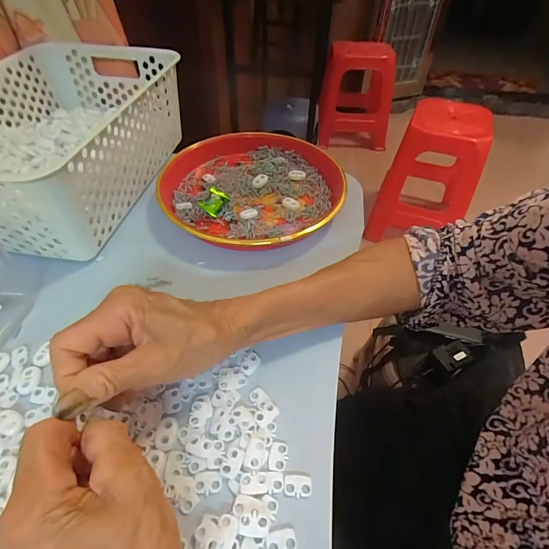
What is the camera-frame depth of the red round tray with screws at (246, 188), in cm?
41.6
